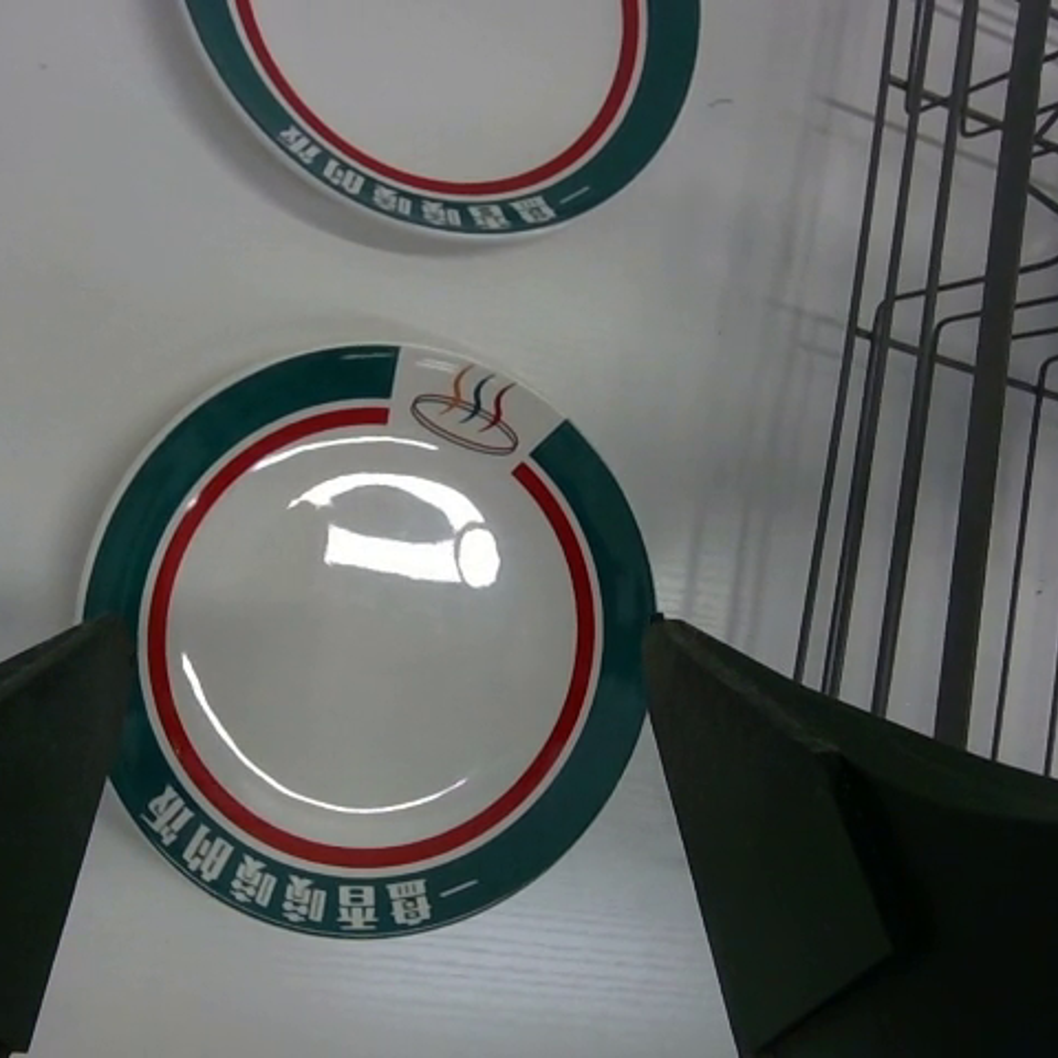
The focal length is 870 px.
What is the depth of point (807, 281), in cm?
36.3
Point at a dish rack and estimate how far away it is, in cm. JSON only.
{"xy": [968, 497], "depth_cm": 25.9}
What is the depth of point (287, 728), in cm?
29.6
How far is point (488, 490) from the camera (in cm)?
31.8
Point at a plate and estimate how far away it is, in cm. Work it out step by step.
Pixel: (371, 563)
Opposite edges: (322, 352), (427, 928)
Size in pixels = √((427 − 322)² + (928 − 352)²) = 585 px
Physical size ≈ 19.8 cm
Depth = focal length × physical size / size in pixels = 870 × 19.8 / 585 = 29.4 cm
